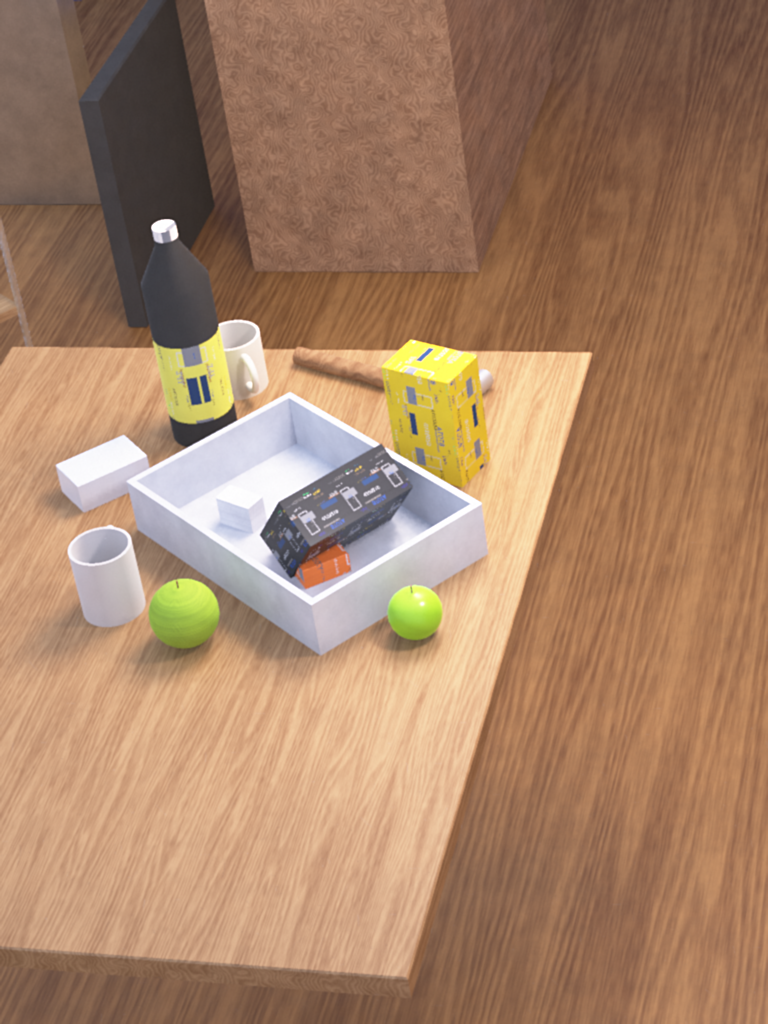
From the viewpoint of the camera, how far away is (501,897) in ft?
12.076

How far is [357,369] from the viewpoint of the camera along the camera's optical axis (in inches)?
133.32

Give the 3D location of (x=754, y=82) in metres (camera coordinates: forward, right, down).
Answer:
(5.691, 0.837, -0.970)

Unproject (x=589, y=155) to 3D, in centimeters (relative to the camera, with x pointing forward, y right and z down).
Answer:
(551.1, 45.0, -78.0)

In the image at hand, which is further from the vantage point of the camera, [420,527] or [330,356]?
[330,356]

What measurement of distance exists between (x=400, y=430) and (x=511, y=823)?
872 millimetres

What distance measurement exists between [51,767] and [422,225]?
249.2cm

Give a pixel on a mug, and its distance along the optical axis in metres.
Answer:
[107,576], 2.986 metres

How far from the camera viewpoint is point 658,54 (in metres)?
5.871

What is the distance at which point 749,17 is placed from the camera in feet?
19.580

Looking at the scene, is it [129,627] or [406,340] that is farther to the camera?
[406,340]

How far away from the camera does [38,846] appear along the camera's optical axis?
2.723 meters

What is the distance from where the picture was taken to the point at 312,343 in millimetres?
5020

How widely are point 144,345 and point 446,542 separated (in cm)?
221.2

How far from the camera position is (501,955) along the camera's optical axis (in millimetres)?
3586

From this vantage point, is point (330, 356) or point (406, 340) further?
point (406, 340)

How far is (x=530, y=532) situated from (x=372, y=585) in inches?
9.50

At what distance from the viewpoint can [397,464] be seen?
10.194 feet
